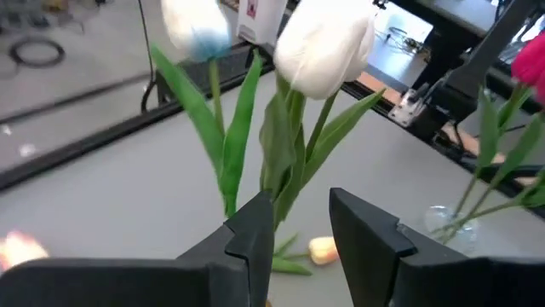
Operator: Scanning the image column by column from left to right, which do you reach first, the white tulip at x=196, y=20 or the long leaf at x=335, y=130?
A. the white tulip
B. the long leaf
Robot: A
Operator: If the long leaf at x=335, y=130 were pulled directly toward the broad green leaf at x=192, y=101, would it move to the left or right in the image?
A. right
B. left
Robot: B
